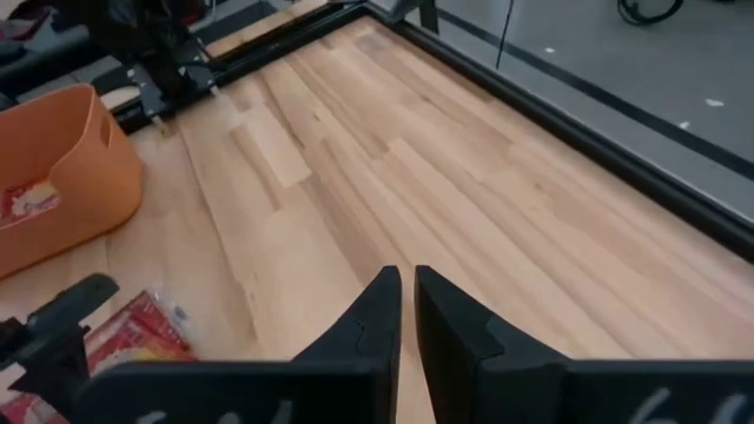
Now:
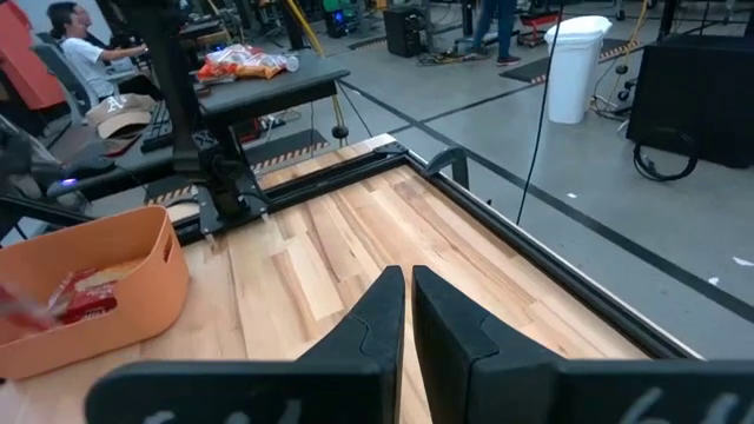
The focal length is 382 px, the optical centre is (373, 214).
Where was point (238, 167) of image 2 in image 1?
[170, 27]
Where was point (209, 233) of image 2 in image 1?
[155, 115]
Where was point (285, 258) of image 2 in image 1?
[244, 132]
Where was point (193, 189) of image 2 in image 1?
[129, 70]
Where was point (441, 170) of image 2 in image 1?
[406, 15]
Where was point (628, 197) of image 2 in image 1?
[608, 46]
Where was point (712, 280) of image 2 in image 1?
[683, 125]
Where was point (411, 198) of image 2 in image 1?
[376, 52]
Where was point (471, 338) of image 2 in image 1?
on the gripper
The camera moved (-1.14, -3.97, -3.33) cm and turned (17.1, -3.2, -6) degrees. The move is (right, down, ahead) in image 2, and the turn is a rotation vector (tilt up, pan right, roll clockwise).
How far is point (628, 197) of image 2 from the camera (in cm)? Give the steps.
In image 1: (608, 46)
Lens distortion: small
Corrected for the turn = (608, 46) rotated by (-17.1, 3.2, 6) degrees = (630, 191)
Shift in y = 191 - 197 = -6 px, too small to triangulate
Depth: about 198.0 cm
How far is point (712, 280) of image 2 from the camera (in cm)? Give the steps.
In image 1: (683, 125)
Lens distortion: small
Corrected for the turn = (683, 125) rotated by (-17.1, 3.2, 6) degrees = (718, 274)
Shift in x = 718 - 712 = 6 px, too small to triangulate
Depth: about 147.2 cm
